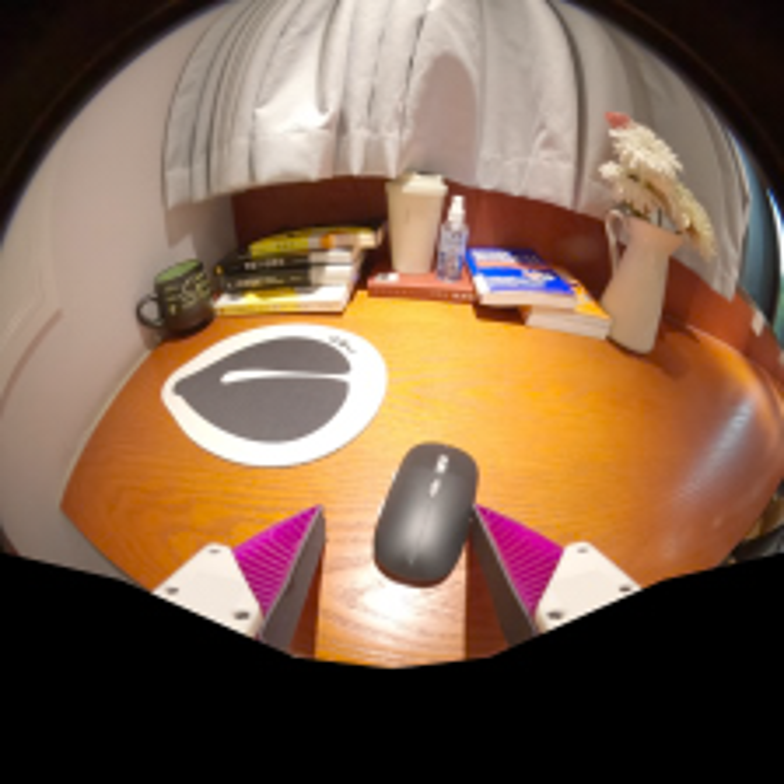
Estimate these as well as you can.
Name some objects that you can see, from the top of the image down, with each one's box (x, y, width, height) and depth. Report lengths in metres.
1. white tumbler: [385, 172, 63, 101], 0.378 m
2. clear spray bottle: [438, 196, 31, 88], 0.400 m
3. book: [248, 220, 137, 39], 0.406 m
4. book: [466, 248, 108, 60], 0.412 m
5. book: [214, 248, 150, 28], 0.420 m
6. dark green mug: [136, 259, 78, 73], 0.333 m
7. book: [217, 259, 143, 31], 0.413 m
8. book: [368, 262, 108, 42], 0.447 m
9. book: [522, 270, 90, 70], 0.382 m
10. white and gray mousepad: [161, 326, 227, 140], 0.291 m
11. black computer mouse: [374, 444, 106, 140], 0.164 m

